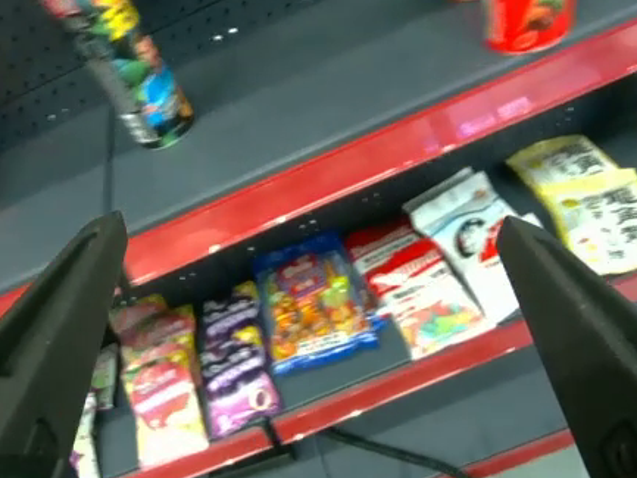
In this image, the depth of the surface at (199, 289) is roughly 88.6 cm.
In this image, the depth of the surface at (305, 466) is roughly 103.0 cm.
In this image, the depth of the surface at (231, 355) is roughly 78.1 cm.
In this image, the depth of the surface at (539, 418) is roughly 99.3 cm.
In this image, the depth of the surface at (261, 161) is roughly 42.2 cm.
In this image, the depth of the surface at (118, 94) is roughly 45.4 cm.
